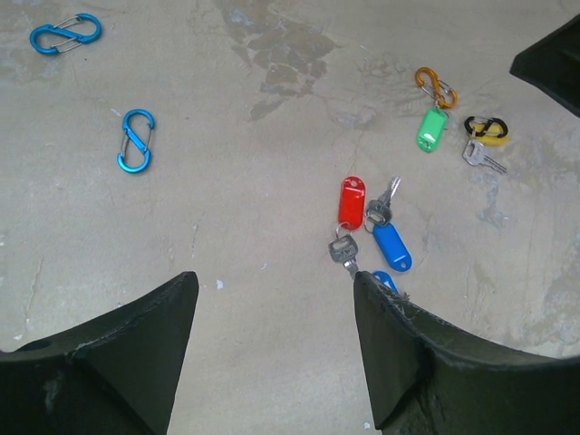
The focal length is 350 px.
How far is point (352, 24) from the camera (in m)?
0.346
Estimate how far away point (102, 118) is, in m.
0.271
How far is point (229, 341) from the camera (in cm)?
26.7
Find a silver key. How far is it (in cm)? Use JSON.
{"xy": [343, 248], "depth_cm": 30.1}
